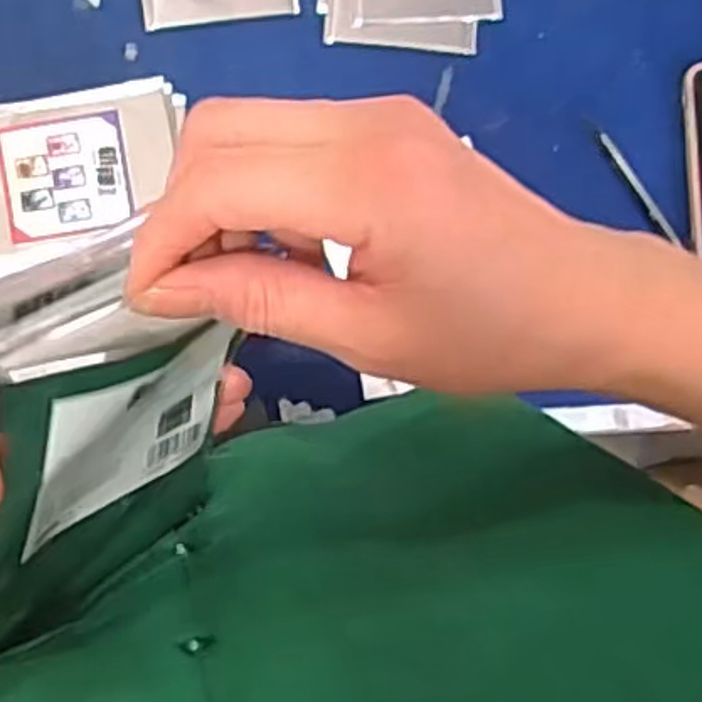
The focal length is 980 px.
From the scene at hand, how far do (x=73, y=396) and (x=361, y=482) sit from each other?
13.9 centimetres

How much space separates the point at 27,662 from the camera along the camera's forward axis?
297mm

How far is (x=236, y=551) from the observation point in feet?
1.117

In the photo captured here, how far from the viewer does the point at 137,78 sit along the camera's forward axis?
688mm

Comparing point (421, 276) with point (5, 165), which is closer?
point (421, 276)

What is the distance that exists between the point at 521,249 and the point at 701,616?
105 millimetres

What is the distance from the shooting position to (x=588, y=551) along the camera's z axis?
0.950 feet

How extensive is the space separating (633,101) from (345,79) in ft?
0.701

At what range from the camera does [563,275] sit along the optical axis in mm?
257

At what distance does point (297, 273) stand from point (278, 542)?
124mm

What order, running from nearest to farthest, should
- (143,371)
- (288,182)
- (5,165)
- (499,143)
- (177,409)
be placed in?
1. (288,182)
2. (143,371)
3. (177,409)
4. (5,165)
5. (499,143)

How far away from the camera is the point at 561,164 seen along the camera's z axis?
2.382 feet

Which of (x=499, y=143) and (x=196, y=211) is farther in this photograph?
(x=499, y=143)

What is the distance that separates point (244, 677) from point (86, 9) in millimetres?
567

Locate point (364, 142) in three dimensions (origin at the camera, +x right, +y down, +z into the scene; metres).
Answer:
(0.003, -0.048, 0.224)

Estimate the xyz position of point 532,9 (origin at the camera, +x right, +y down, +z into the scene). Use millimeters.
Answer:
(132, -251, 722)

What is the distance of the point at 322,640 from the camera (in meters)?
0.263

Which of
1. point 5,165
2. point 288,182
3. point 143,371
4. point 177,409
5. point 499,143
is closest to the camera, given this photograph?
point 288,182

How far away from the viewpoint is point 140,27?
69.0cm

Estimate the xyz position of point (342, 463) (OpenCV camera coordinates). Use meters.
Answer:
(-0.004, 0.044, 0.386)

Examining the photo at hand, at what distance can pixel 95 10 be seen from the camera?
0.687m

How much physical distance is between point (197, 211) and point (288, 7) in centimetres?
51.3
